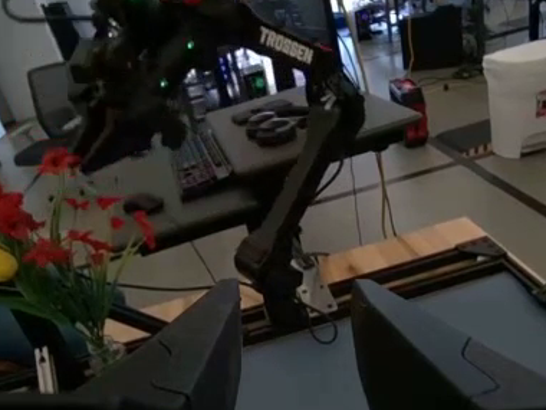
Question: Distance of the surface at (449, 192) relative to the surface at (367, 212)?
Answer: about 0.51 m

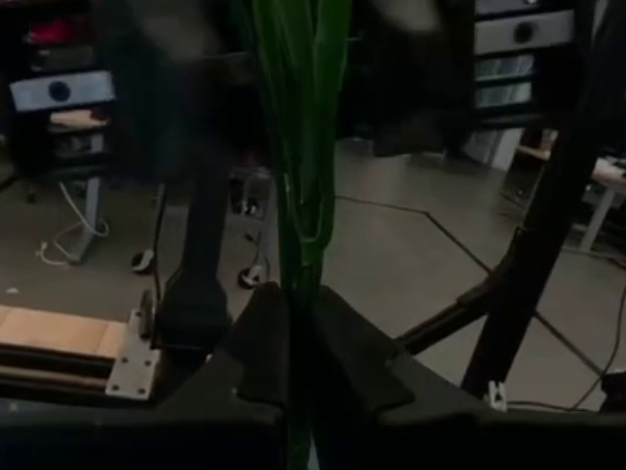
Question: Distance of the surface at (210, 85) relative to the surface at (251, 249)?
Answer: about 3.12 m

